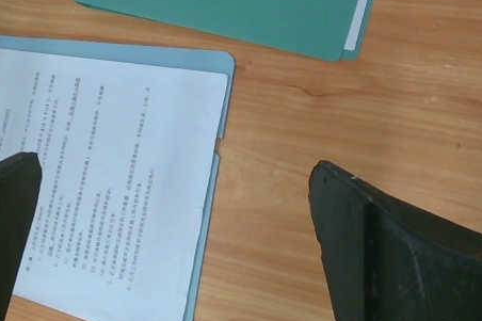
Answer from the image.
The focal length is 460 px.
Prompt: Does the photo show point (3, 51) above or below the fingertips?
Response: above

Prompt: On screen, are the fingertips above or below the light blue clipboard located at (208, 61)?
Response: below

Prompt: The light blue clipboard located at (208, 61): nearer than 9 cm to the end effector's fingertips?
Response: no

